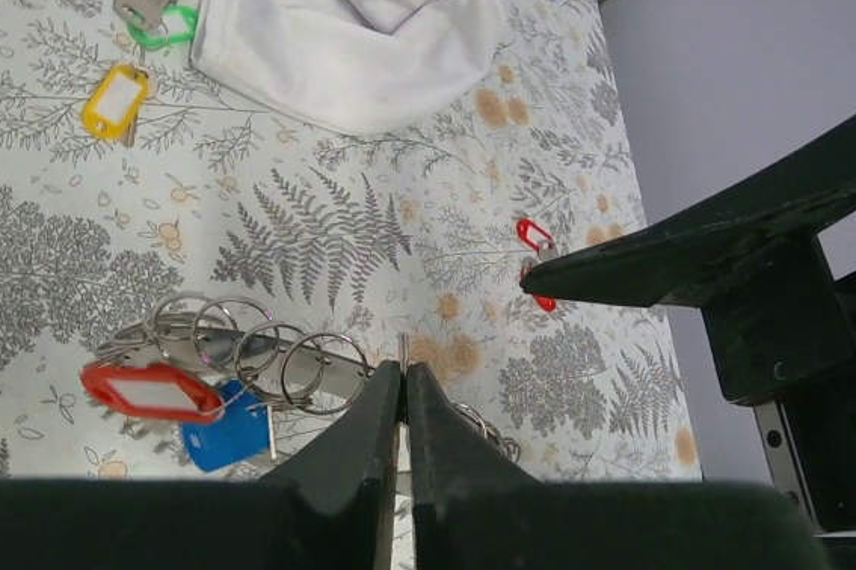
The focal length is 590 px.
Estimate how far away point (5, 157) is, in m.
0.29
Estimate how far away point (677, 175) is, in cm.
72.7
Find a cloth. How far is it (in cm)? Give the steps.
Location: (357, 32)
Opposite edges: (202, 3), (490, 58)
Apparent size = √((490 - 202)² + (58 - 3)²) = 293 px
True size ≈ 22.3 cm
Depth = focal length · true size / apparent size = 590 · 22.3 / 293 = 44.9 cm
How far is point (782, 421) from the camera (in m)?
0.20
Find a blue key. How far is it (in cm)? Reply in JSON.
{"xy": [233, 445], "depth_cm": 20.7}
